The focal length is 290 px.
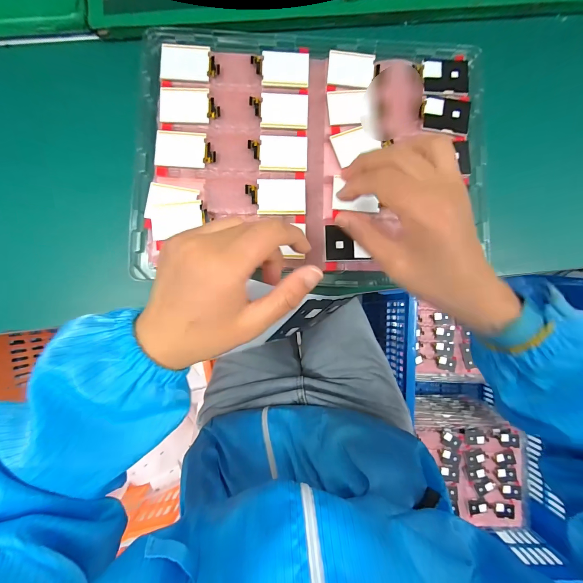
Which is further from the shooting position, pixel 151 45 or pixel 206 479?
pixel 206 479

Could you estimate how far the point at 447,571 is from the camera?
200 millimetres

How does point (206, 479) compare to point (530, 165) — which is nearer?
point (206, 479)

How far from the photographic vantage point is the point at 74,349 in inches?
7.20

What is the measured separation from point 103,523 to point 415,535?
0.247 meters

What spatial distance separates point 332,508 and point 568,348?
0.666 feet

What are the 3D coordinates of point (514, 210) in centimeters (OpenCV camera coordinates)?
(81.1, -29.6, 104.0)

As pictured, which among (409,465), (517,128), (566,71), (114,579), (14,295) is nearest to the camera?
(114,579)

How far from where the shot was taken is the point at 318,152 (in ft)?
0.960

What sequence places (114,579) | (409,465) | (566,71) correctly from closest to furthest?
1. (114,579)
2. (409,465)
3. (566,71)

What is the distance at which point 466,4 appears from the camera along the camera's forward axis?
309 mm

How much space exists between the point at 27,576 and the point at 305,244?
0.937ft

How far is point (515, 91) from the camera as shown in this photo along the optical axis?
2.635ft

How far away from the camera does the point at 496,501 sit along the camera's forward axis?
0.700 metres

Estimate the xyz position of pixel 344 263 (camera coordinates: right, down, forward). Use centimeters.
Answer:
(5.2, -2.8, 28.0)

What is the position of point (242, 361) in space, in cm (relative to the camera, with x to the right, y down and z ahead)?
(-8.3, 11.9, 48.7)

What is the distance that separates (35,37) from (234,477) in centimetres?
54.1

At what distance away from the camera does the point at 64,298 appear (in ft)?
3.990

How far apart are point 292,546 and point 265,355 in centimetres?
31.3

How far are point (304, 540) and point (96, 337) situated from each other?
19.6cm

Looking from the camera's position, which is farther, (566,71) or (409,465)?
(566,71)

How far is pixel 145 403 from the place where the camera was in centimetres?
18.5

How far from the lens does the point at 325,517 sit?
8.13 inches
